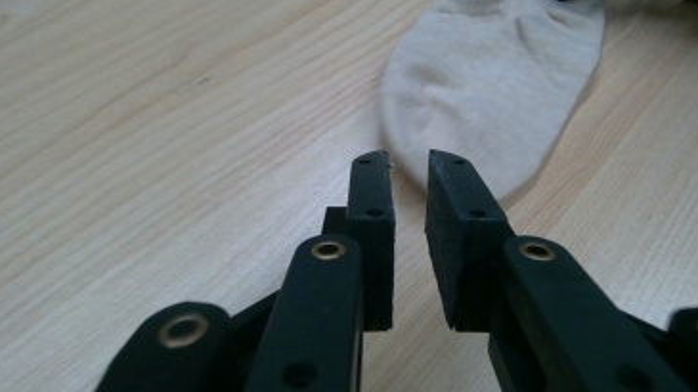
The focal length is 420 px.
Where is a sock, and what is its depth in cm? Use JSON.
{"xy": [498, 52], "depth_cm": 19.9}
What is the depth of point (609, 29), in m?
0.218
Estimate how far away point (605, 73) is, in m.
0.198
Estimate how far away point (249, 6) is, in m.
0.222
